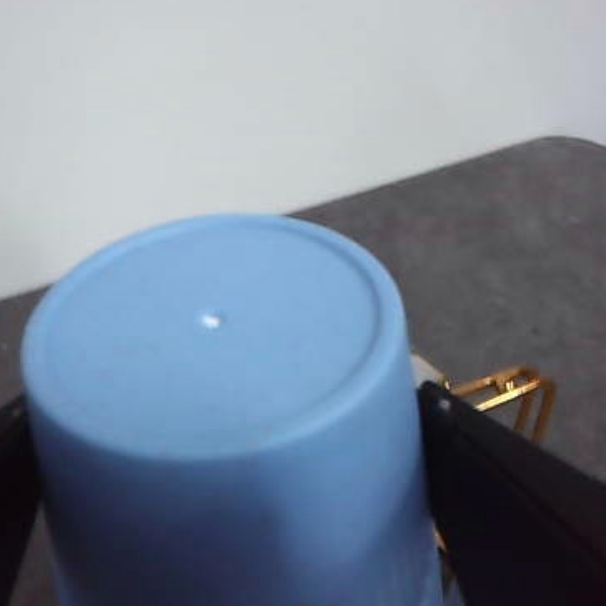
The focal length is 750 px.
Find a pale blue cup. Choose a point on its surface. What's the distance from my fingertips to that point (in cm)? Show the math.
Where the fingertips would meet: at (231, 410), depth: about 13.3 cm
Pale blue cup: at (217, 368), depth: about 9.8 cm
Ahead = object depth - fingertip depth = 9.8 - 13.3 = -3.5 cm
Right of the fingertips: about -0.2 cm
Down from the fingertips: about -1.2 cm
Distance = sqrt(ahead^2 + right^2 + down^2) = sqrt((-3.5)^2 + (-0.2)^2 + (-1.2)^2) = 3.7 cm
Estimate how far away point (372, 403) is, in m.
0.094
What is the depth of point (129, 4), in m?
0.639
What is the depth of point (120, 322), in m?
0.107
